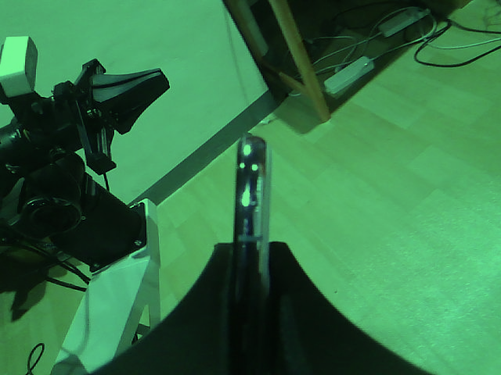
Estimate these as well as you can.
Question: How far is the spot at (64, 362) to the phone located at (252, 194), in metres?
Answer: About 0.467 m

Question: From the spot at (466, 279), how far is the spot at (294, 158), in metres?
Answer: About 0.727 m

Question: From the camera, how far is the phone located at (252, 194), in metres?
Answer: About 0.104 m

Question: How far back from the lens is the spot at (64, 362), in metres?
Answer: About 0.456 m

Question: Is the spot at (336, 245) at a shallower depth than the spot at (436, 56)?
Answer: Yes

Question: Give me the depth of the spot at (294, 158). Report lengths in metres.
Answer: About 1.536 m

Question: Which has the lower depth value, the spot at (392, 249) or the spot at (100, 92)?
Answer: The spot at (100, 92)

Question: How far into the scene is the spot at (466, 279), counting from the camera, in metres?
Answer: About 1.035 m

